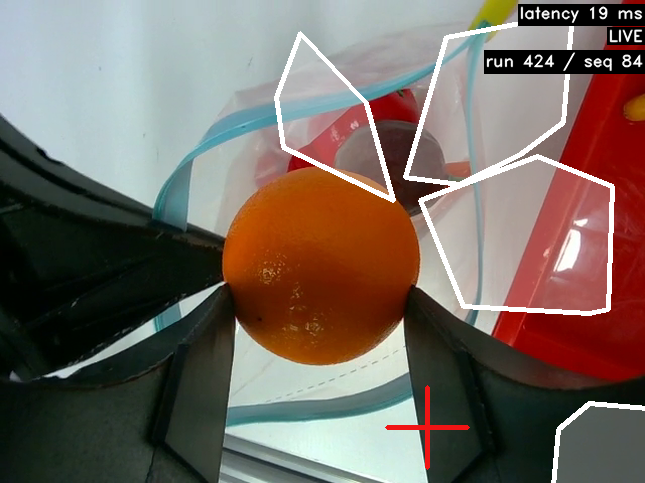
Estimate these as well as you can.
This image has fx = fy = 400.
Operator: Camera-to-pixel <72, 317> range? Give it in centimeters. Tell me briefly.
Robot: 14.0 cm, roughly.
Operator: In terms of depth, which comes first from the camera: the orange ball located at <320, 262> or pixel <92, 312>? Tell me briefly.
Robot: The orange ball located at <320, 262>.
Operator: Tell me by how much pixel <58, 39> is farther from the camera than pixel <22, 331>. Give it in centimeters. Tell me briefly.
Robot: Roughly 36.9 cm.
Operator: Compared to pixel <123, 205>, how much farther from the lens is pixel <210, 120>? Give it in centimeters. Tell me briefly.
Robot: Something like 25.7 cm.
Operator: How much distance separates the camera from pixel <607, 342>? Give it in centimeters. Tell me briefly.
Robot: About 26.5 cm from the camera.
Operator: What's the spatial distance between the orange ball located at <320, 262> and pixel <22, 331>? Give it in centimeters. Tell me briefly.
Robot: Estimated: 9.8 cm.
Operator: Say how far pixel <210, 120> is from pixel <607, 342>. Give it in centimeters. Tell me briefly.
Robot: 38.9 cm
